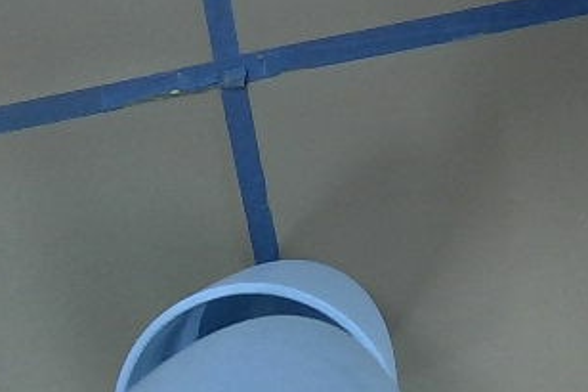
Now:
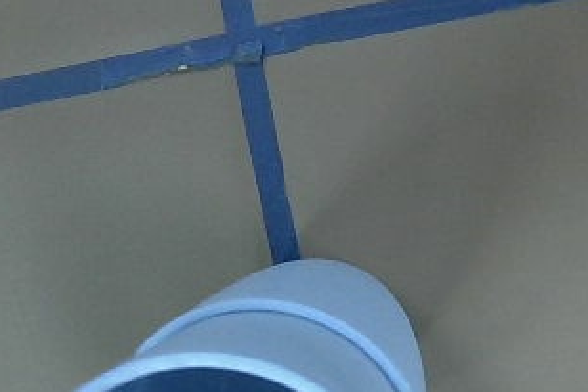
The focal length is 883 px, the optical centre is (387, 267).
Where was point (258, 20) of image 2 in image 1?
[242, 49]
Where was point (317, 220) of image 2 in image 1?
[297, 227]
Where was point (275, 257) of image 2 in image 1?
[258, 258]
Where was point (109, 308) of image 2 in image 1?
[107, 310]
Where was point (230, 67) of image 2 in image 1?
[217, 91]
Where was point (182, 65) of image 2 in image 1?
[174, 90]
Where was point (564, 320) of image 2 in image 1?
[519, 316]
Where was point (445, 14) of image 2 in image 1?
[408, 43]
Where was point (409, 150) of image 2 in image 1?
[378, 164]
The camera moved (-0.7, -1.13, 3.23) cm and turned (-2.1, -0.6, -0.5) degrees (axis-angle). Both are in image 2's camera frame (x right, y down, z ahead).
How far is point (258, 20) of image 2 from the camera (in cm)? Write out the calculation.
In image 1: (242, 49)
Lens distortion: small
Corrected for the turn = (242, 49) rotated by (2.1, 0.6, 0.5) degrees = (252, 13)
Parallax in y = 13 - 20 = -7 px, too small to triangulate
Estimated depth ≈ 28.7 cm
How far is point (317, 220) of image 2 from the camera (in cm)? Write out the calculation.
In image 1: (297, 227)
Lens distortion: small
Corrected for the turn = (297, 227) rotated by (2.1, 0.6, 0.5) degrees = (307, 194)
Parallax in y = 194 - 220 = -26 px
Pixels from centre = 194 - 267 = -73 px
Depth = (focal length * move down - pixels from centre * move ahead) / parallax = (883 * (-1.13) - (-73) * 3.23) / (-26) = (-997.79 - (-235.79)) / (-26) = -762 / (-26) = 29.3 cm
